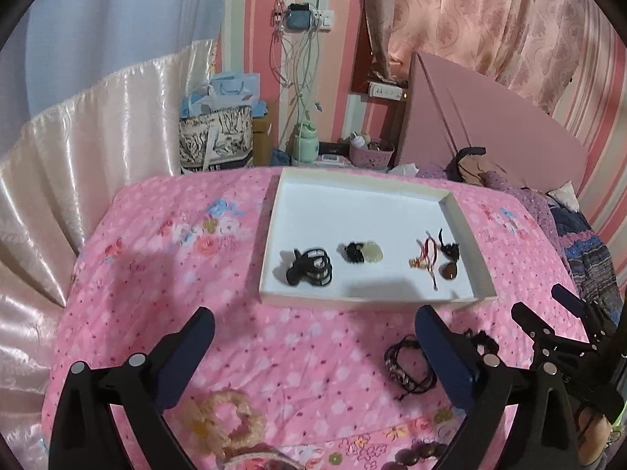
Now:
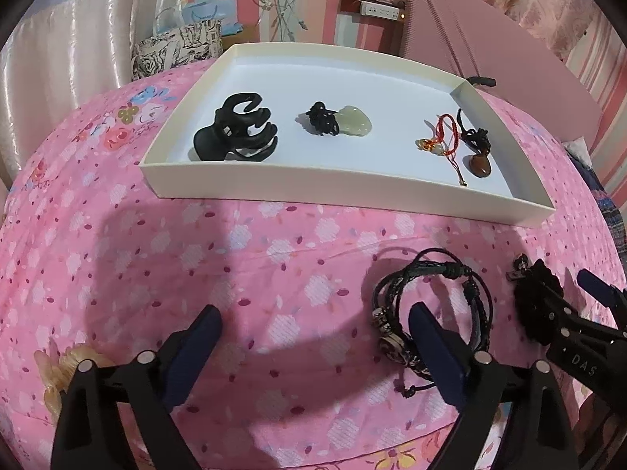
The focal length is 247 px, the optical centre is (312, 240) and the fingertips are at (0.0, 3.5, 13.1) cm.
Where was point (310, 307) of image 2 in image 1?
[353, 362]
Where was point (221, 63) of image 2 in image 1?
[278, 190]
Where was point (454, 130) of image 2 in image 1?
[435, 248]
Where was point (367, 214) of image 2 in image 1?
[379, 315]
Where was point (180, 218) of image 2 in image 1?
[279, 317]
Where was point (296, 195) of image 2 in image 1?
[344, 308]
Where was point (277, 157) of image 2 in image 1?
[331, 284]
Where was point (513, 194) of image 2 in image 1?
[472, 286]
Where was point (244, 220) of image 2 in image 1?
[317, 320]
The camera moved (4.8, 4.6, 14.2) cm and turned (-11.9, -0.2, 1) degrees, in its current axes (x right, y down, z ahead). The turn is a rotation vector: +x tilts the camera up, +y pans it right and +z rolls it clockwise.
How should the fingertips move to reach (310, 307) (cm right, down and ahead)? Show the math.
In image 1: (353, 362)
Lens distortion: too large to triangulate
Estimated depth: about 12.1 cm
Right of the camera = (x - centre x) * depth / focal length = (310 - 312) * 12.1 / 247 = -0.1 cm
Down from the camera = (y - centre y) * depth / focal length = (307 - 240) * 12.1 / 247 = 3.3 cm
From the fingertips = (right, down, depth) - fingertips = (-0.1, 3.3, 12.1) - (0.0, 3.5, 13.1) = (-0.1, -0.2, -1.0) cm
Between the fingers? yes
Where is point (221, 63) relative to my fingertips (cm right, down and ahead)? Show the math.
In image 1: (278, 190)
Lens distortion: too large to triangulate
Estimated depth: about 20.6 cm
Right of the camera: about -10.1 cm
Down from the camera: about -19.5 cm
From the fingertips = (right, down, depth) - fingertips = (-10.1, -19.5, 20.6) - (0.0, 3.5, 13.1) = (-10.1, -23.0, 7.5) cm
Between the fingers? no
